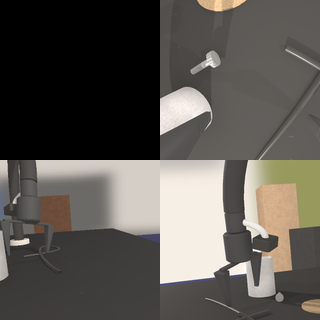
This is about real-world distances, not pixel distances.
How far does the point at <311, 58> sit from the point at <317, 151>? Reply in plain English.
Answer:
About 0.149 metres apart.
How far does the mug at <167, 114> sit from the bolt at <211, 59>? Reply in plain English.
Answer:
About 0.074 metres apart.
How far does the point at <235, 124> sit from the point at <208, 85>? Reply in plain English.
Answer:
About 0.066 metres apart.
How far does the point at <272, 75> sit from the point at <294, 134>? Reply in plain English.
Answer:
About 0.090 metres apart.
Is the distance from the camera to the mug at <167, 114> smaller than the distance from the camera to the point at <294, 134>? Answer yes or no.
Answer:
Yes
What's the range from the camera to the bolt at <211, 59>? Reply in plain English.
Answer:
It's roughly 0.125 metres from the lens.
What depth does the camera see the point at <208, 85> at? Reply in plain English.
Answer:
Its depth is about 0.156 metres.
